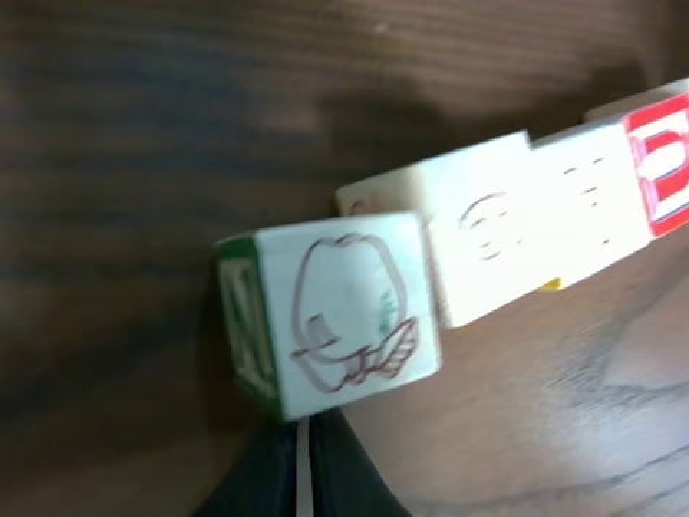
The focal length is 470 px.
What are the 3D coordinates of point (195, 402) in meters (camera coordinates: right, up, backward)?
(-0.030, -0.029, -0.091)

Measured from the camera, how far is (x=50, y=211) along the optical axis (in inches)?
3.14

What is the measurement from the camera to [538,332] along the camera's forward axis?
138 millimetres

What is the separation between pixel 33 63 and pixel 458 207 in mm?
82

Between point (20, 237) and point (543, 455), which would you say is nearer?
point (20, 237)

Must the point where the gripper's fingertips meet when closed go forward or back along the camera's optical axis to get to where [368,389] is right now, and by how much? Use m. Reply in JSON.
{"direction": "back", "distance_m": 0.018}

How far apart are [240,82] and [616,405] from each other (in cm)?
14.7

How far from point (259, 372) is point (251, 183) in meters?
0.041

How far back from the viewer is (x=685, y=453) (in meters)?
0.170

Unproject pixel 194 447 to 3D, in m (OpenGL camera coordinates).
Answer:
(-0.030, -0.038, -0.091)

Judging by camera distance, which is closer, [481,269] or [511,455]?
[481,269]

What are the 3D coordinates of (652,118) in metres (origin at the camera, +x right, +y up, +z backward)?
(0.071, 0.033, -0.114)

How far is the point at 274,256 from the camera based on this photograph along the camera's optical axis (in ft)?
0.230

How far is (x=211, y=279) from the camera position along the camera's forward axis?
0.094 m

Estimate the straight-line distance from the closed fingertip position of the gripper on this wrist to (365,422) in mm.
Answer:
21

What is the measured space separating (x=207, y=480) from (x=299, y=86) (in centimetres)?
8.6

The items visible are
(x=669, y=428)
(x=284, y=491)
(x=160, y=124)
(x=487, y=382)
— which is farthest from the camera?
(x=669, y=428)

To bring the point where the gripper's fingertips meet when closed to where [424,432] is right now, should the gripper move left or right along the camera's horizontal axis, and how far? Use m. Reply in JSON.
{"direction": "right", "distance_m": 0.029}

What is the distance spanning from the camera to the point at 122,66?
8.6 cm

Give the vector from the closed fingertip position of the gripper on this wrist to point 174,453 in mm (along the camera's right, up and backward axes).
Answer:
(-24, -4, 6)

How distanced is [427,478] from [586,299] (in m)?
0.074

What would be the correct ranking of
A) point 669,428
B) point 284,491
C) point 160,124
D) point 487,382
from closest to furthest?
point 284,491 → point 160,124 → point 487,382 → point 669,428

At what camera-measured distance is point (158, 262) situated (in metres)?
0.089

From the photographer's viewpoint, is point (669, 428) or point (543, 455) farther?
point (669, 428)

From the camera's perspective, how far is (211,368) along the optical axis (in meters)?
0.093

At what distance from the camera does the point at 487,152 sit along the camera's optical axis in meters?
0.092

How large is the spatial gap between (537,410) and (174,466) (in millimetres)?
100
